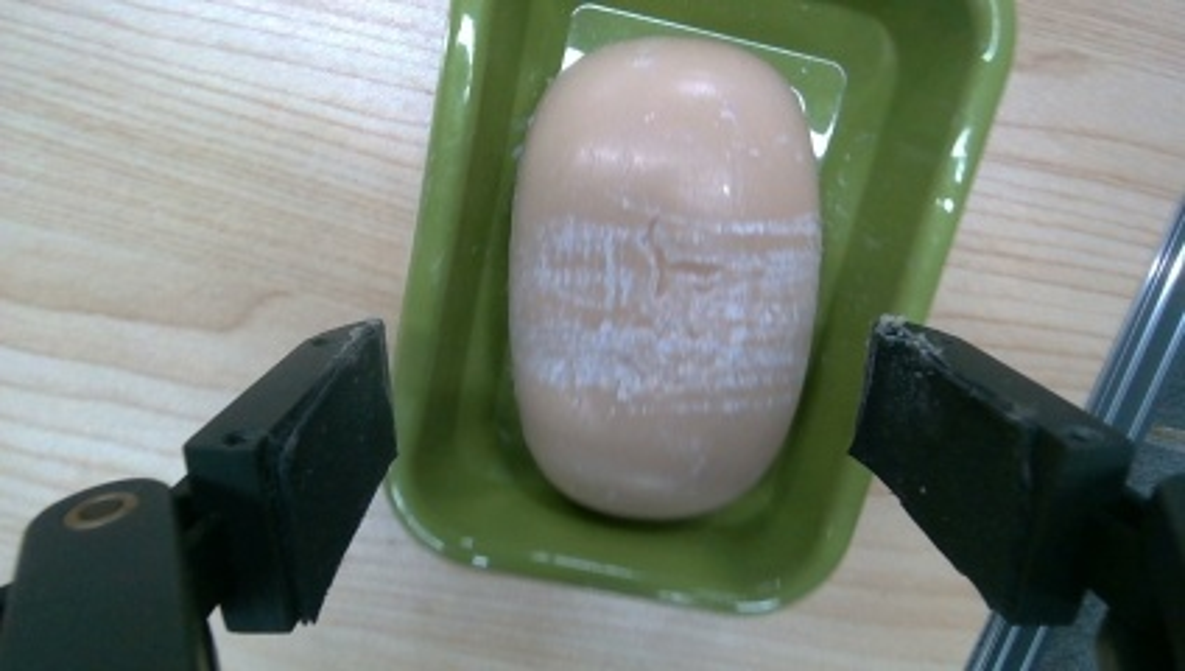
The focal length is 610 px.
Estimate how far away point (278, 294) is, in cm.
13.8
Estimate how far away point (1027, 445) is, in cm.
6.5
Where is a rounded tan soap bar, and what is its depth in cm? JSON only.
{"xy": [663, 239], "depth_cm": 8.3}
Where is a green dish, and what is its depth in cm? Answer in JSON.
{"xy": [895, 62], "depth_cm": 12.7}
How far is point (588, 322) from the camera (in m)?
0.087
